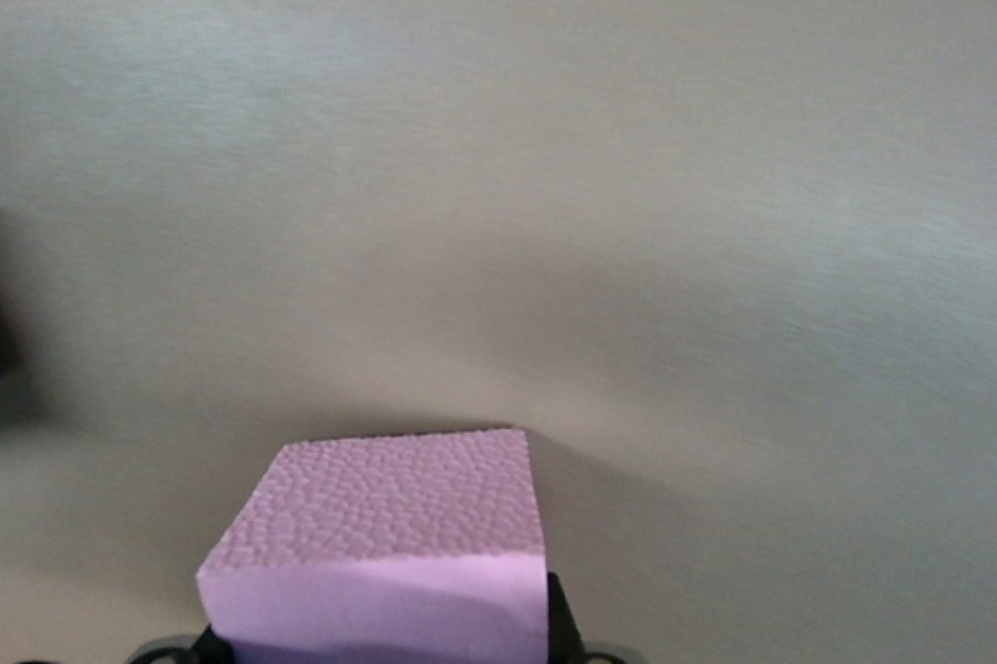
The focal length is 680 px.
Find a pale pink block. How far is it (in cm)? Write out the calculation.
Position in the image: (374, 586)
Edge pixels: (213, 622), (546, 600)
Span in the image = √((546 - 213)² + (622 - 600)²) = 334 px
Actual span ≈ 5.9 cm
Distance from the camera = focal length · actual span / span in the image = 680 · 5.9 / 334 = 12.0 cm
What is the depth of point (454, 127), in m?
0.155
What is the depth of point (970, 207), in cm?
14.8
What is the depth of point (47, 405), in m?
0.181
